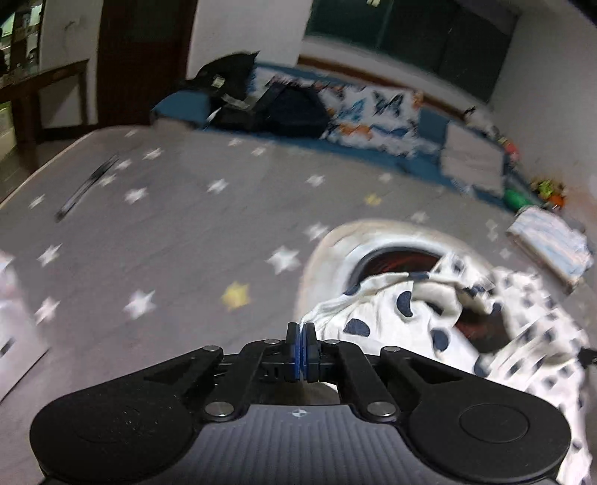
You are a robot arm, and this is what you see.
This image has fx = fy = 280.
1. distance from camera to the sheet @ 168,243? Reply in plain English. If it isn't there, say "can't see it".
By my estimate, the sheet @ 168,243 is 227 mm from the camera.
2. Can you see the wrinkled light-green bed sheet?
No
